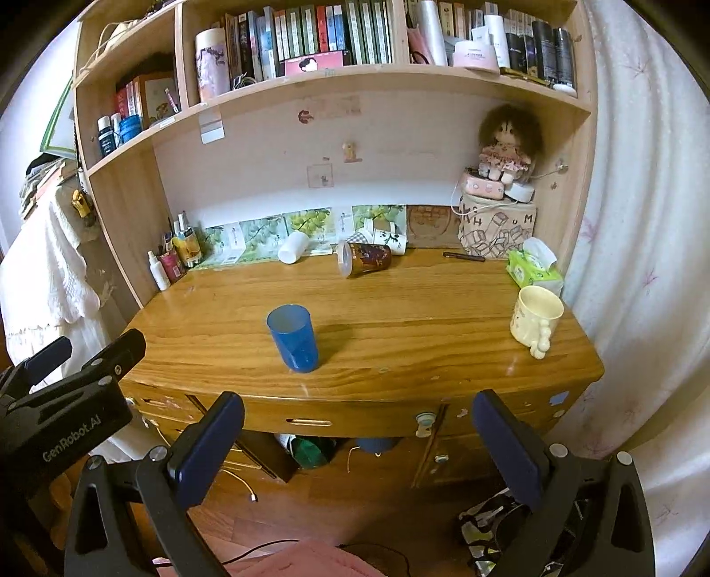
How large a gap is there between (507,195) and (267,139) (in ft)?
2.23

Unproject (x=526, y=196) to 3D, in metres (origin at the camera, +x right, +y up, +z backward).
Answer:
(0.441, 0.306, -0.580)

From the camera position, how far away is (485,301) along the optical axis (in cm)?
55.1

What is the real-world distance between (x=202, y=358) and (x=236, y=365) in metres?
0.09

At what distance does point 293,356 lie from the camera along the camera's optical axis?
413 mm

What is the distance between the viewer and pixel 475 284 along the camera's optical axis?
598mm

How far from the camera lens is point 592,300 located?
1.438 feet

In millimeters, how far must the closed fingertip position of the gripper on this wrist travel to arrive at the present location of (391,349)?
349

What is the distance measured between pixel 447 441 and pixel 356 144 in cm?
76.5

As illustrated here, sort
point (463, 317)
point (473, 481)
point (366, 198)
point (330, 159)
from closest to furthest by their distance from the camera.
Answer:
point (463, 317), point (330, 159), point (366, 198), point (473, 481)

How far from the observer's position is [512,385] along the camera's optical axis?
15.27 inches

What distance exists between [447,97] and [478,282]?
50.1 cm

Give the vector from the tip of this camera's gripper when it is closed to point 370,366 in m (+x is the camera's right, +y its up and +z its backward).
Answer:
(0.017, -0.051, -0.319)

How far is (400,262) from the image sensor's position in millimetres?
691

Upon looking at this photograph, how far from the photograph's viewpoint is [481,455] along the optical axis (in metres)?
0.61

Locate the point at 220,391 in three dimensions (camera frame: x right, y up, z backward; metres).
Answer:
(-0.241, -0.137, -0.421)

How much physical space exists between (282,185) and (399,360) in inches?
23.50

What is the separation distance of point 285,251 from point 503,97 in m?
0.75

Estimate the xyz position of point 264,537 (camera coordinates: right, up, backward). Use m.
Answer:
(-0.363, -0.854, -0.740)

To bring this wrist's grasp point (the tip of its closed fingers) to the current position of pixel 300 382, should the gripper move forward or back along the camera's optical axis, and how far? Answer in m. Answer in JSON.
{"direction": "forward", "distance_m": 0.304}

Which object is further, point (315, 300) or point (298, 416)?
point (315, 300)

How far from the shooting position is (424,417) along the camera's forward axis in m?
0.44

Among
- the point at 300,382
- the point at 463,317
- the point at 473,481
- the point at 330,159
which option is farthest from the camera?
the point at 473,481

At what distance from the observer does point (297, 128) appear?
0.61 meters

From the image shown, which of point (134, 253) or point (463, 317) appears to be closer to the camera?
point (463, 317)

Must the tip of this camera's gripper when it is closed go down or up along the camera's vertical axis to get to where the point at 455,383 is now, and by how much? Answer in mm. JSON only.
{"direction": "down", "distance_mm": 75}
